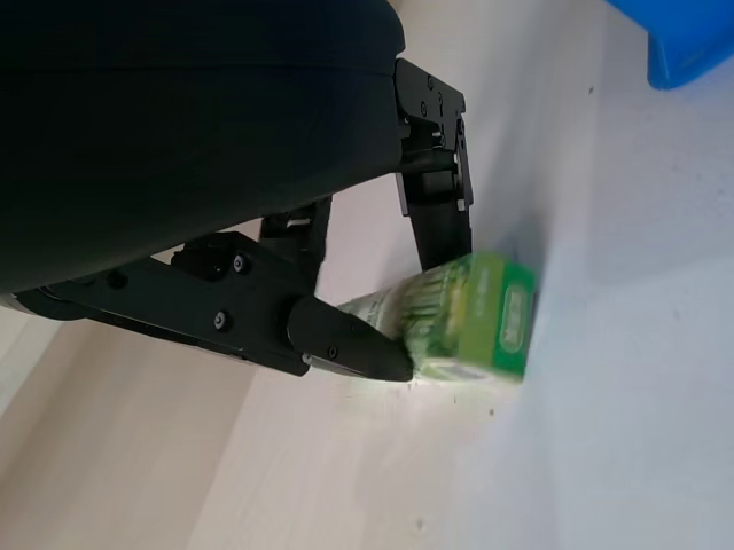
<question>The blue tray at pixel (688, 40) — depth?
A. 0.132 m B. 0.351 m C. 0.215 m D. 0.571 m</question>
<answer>A. 0.132 m</answer>
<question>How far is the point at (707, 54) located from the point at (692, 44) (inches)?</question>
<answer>0.2 in</answer>
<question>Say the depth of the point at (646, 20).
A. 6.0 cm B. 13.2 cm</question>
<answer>B. 13.2 cm</answer>
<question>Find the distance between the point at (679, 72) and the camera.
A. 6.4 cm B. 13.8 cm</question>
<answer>B. 13.8 cm</answer>
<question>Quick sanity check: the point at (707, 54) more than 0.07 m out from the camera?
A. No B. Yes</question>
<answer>B. Yes</answer>
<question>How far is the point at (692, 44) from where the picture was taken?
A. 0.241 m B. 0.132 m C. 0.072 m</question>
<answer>B. 0.132 m</answer>
